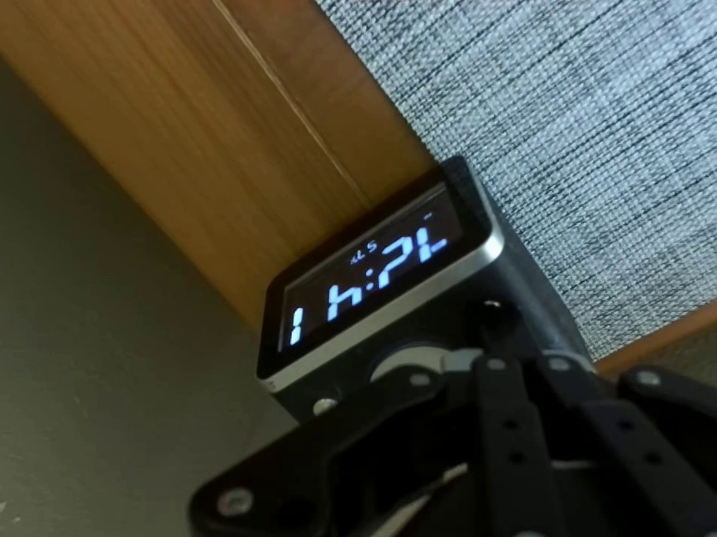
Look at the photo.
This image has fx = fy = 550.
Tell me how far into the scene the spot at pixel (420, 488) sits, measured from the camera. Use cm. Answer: 11.9 cm.
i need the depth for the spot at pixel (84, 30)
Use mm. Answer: 209 mm.
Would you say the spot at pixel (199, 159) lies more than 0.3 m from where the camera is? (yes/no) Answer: No.
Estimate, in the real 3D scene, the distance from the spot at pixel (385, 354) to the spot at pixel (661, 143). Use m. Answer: 0.132 m.
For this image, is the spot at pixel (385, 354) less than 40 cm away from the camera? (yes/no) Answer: Yes.
